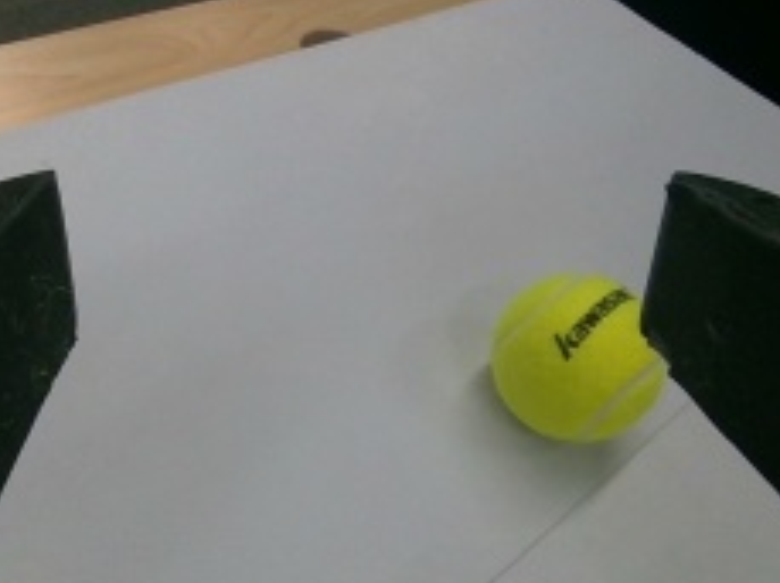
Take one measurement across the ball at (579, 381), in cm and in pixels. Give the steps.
True size ≈ 6.3 cm
Endpoints: (579, 274), (579, 441)
Size in the image = 441 - 274 = 167 px
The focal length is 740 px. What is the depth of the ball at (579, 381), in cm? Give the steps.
Distance from the camera = focal length * true size / size in the image = 740 * 6.3 / 167 = 27.9 cm
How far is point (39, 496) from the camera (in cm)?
25.4
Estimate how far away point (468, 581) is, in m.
0.261
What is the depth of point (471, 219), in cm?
39.1
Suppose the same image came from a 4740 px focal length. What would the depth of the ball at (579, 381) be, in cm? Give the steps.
Distance from the camera = focal length * true size / size in the image = 4740 * 6.3 / 167 = 178.8 cm
